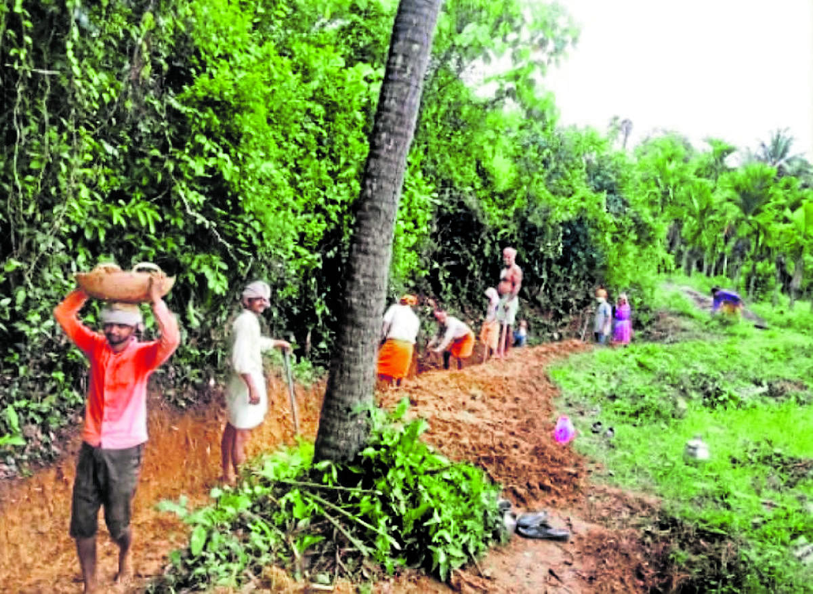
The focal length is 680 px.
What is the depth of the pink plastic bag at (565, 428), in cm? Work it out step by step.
Edge pixels: (564, 415), (564, 445)
True size ≈ 20.1 cm
Size in the image = 445 − 415 = 30 px
Depth = focal length × true size ÷ size in the image = 680 × 20.1 ÷ 30 = 455.6 cm
